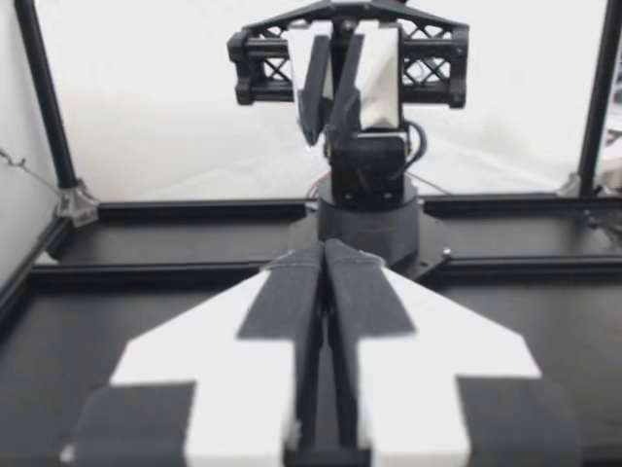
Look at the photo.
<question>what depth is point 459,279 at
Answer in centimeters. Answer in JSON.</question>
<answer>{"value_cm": 69}</answer>
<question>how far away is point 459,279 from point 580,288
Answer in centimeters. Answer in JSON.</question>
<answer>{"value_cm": 13}</answer>
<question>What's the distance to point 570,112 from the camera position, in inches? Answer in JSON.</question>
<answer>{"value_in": 32}</answer>
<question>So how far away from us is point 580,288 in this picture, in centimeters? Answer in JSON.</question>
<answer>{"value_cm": 68}</answer>
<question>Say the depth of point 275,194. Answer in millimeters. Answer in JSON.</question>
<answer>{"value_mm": 901}</answer>
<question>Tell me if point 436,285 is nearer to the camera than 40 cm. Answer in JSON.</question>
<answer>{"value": false}</answer>
